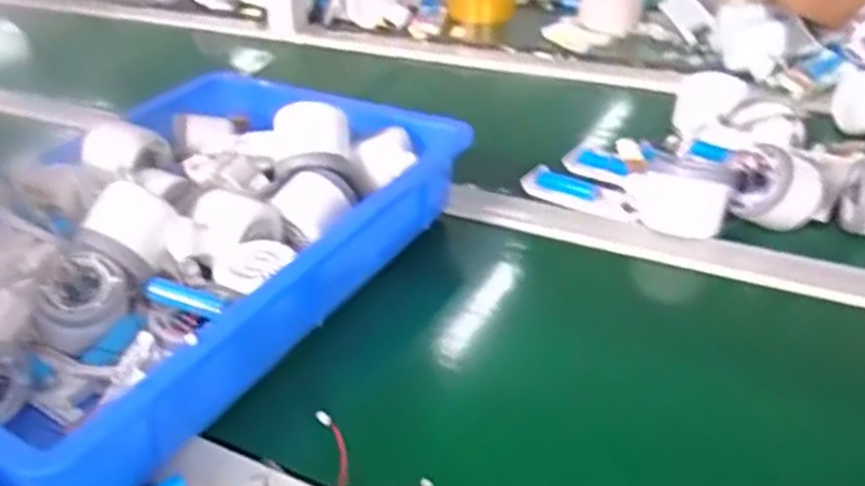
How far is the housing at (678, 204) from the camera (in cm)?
61.6
